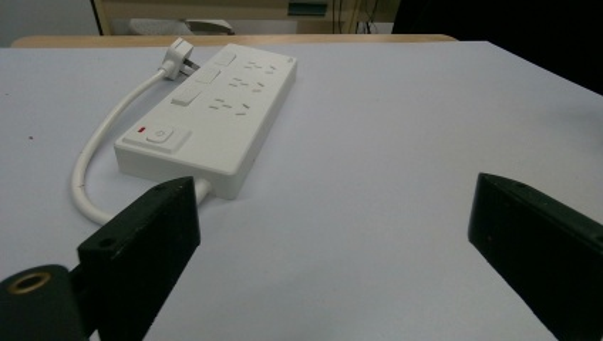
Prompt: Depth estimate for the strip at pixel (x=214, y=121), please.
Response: 9.5 inches

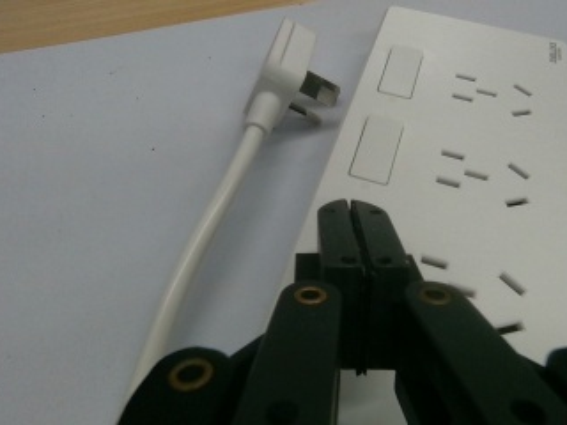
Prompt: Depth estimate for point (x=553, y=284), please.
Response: 4.3 inches

